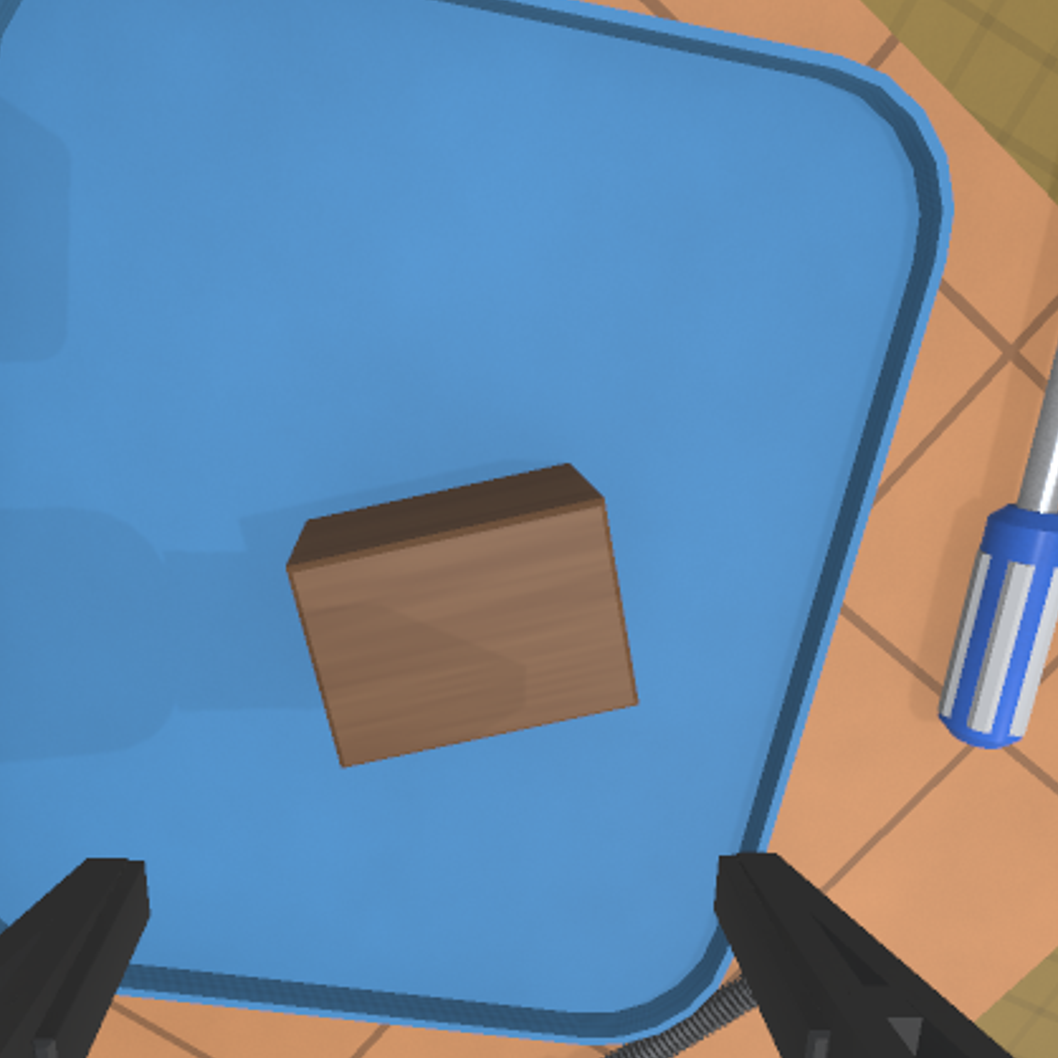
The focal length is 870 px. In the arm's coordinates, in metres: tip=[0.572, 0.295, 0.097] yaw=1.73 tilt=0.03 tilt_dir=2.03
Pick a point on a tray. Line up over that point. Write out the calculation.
Tray: at (370, 325)
Spot straight below the gripper: (424, 685)
Gap right in the picture ≈ -0.009 m
Gap up in the picture ≈ 0.059 m
Picture right, in the arm's axes = (cos(yaw), sin(yaw)) = (cos(1.73), sin(1.73)) = (-0.159, 0.987)
Picture up, in the arm's axes = (-sin(yaw), cos(yaw)) = (-0.987, -0.159)
Move = gap right × picture right + gap up × picture up = -0.009 × (-0.159, 0.987) + 0.059 × (-0.987, -0.159) = (-0.057, -0.018) m
Target = tip + move = (0.572, 0.295) + (-0.057, -0.018) = (0.515, 0.277) m
Distance to move = √((-0.057)² + (-0.018)²) = 0.060 m
Lined up already (within 0.02 m)? 0.060 ≥ 0.02, so no
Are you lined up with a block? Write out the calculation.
Block: at (464, 613)
Spot straight below the gripper: (424, 685)
Gap right in the picture ≈ 0.007 m
Gap up in the picture ≈ 0.013 m
Picture right, in the arm's axes = (cos(yaw), sin(yaw)) = (cos(1.73), sin(1.73)) = (-0.159, 0.987)
Picture up, in the arm's axes = (-sin(yaw), cos(yaw)) = (-0.987, -0.159)
Move = gap right × picture right + gap up × picture up = 0.007 × (-0.159, 0.987) + 0.013 × (-0.987, -0.159) = (-0.014, 0.005) m
Target = tip + move = (0.572, 0.295) + (-0.014, 0.005) = (0.558, 0.300) m
Distance to move = √((-0.014)² + 0.005²) = 0.015 m
Lined up (within 0.02 m)? 0.015 < 0.02, so yes
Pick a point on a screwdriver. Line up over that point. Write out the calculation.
Screwdriver: at (1033, 527)
Spot straight below the gripper: (424, 685)
Gap right in the picture ≈ 0.120 m
Gap up in the picture ≈ 0.020 m
Picture right, in the arm's axes = (cos(yaw), sin(yaw)) = (cos(1.73), sin(1.73)) = (-0.159, 0.987)
Picture up, in the arm's axes = (-sin(yaw), cos(yaw)) = (-0.987, -0.159)
Move = gap right × picture right + gap up × picture up = 0.120 × (-0.159, 0.987) + 0.020 × (-0.987, -0.159) = (-0.039, 0.115) m
Target = tip + move = (0.572, 0.295) + (-0.039, 0.115) = (0.533, 0.410) m
Distance to move = √((-0.039)² + 0.115²) = 0.121 m
Lined up already (within 0.02 m)? 0.121 ≥ 0.02, so no
